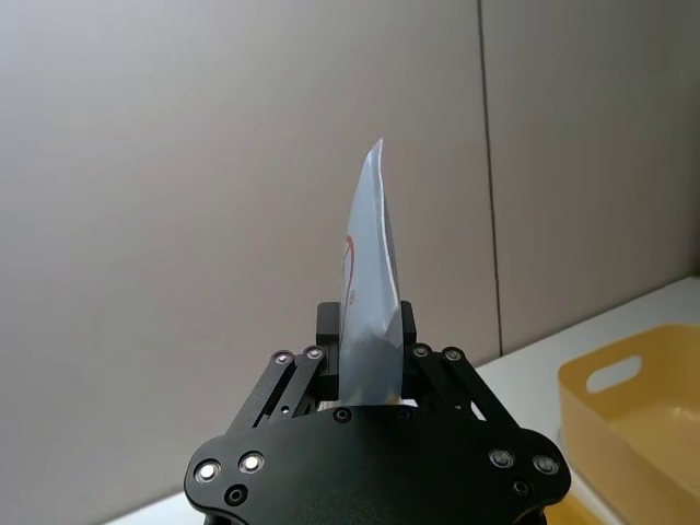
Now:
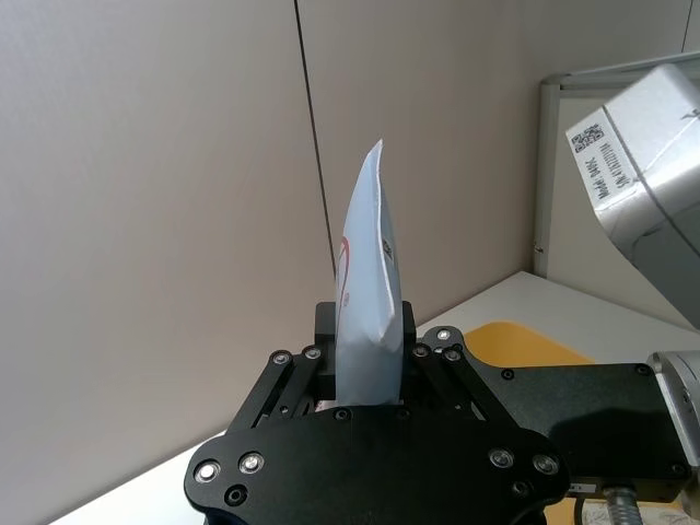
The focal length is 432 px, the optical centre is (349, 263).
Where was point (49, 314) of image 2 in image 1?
[276, 292]
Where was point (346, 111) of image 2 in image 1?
[519, 113]
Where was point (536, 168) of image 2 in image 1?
out of view
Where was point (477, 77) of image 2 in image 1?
[656, 67]
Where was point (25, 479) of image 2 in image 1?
hidden
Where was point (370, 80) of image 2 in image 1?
[543, 82]
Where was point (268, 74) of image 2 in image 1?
[453, 86]
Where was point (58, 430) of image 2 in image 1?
hidden
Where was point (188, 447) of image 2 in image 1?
hidden
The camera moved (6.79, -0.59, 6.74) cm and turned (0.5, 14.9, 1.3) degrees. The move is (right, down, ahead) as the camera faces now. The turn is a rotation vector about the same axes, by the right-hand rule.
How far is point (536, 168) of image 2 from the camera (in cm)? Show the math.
Same point in image 1: out of view, so can't triangulate
Depth by eye: about 75.2 cm
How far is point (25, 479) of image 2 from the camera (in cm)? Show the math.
Same point in image 1: hidden, so can't triangulate
Depth by eye: about 42.2 cm
